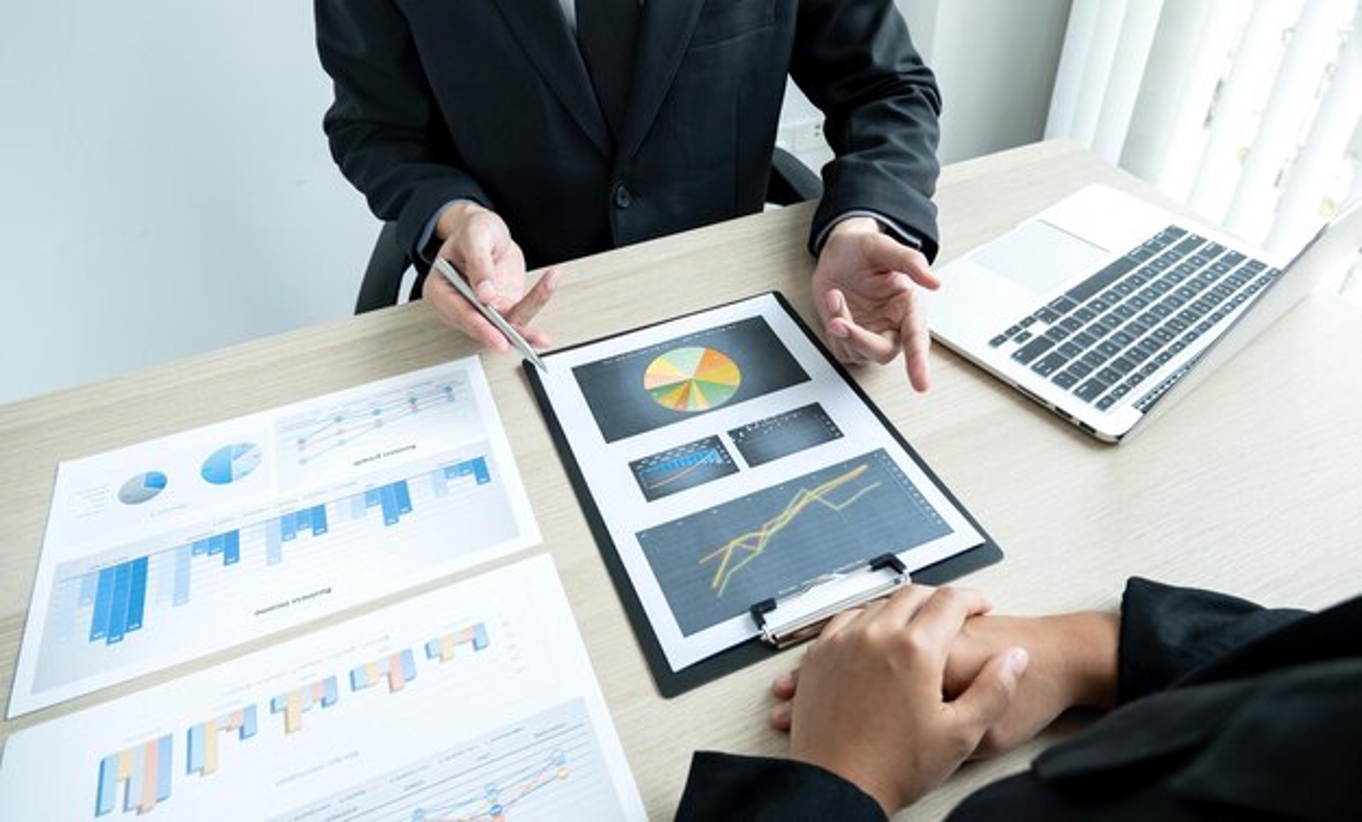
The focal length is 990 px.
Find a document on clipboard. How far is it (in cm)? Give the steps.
Position in the image: (740, 483)
Edges: (527, 366), (945, 579)
Apparent size = √((945 − 527)² + (579 − 366)²) = 469 px
Physical size ≈ 27.7 cm
Depth = focal length × physical size / apparent size = 990 × 27.7 / 469 = 58.5 cm
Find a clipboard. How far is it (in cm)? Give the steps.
Position in the image: (782, 605)
Edges: (573, 488), (995, 562)
Apparent size = √((995 − 573)² + (562 − 488)²) = 428 px
Physical size ≈ 22.5 cm
Depth = focal length × physical size / apparent size = 990 × 22.5 / 428 = 52.0 cm
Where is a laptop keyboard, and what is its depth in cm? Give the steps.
Position in the image: (1134, 316)
Edges: (1023, 364), (1256, 259)
Apparent size = √((1256 − 1023)² + (364 − 259)²) = 256 px
Physical size ≈ 17.6 cm
Depth = focal length × physical size / apparent size = 990 × 17.6 / 256 = 68.1 cm
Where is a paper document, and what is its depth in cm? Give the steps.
Position in the image: (266, 527)
Edges: (31, 614), (505, 440)
Apparent size = √((505 − 31)² + (614 − 440)²) = 505 px
Physical size ≈ 29.7 cm
Depth = focal length × physical size / apparent size = 990 × 29.7 / 505 = 58.2 cm
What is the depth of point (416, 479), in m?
0.60
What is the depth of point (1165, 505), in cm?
56.7
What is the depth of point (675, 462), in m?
0.60
